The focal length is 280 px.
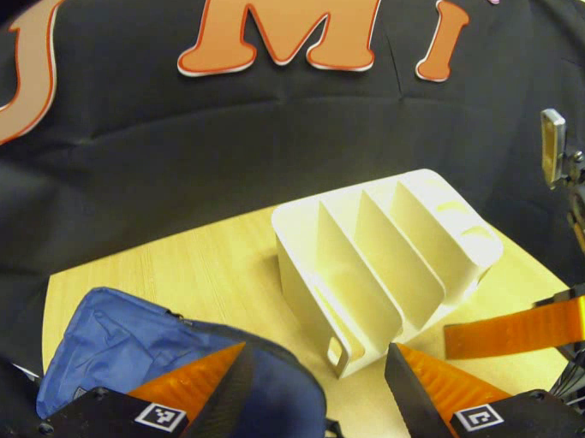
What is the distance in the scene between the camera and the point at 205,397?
0.267ft

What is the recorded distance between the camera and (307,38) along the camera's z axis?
376mm

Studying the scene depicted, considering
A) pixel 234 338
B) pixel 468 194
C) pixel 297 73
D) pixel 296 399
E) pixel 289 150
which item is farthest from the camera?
pixel 468 194

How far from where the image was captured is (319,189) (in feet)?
2.448

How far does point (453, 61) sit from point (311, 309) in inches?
29.44

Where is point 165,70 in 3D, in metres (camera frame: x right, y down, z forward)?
(-0.193, -0.256, 0.323)

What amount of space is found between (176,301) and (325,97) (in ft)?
1.788

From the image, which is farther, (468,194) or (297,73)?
(468,194)

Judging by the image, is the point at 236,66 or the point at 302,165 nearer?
the point at 236,66

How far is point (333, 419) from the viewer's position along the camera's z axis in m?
0.290

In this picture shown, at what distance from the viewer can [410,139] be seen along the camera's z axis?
0.732 meters

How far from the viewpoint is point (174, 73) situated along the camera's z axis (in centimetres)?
33.4

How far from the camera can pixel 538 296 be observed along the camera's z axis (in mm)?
418

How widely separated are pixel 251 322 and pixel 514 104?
1109mm

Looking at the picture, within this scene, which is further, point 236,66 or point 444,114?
point 444,114

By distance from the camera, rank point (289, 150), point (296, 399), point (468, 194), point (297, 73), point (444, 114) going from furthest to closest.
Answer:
1. point (468, 194)
2. point (444, 114)
3. point (289, 150)
4. point (297, 73)
5. point (296, 399)

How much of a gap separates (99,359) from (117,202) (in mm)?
330

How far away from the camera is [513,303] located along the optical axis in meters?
0.417

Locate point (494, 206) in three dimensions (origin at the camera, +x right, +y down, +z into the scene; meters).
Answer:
(0.993, -0.092, 1.088)

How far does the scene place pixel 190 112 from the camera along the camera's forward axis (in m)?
0.404

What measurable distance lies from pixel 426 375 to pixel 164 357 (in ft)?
1.126

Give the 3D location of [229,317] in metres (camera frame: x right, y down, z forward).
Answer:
(-0.114, 0.196, 0.447)

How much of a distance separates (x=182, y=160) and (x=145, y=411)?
1.582ft
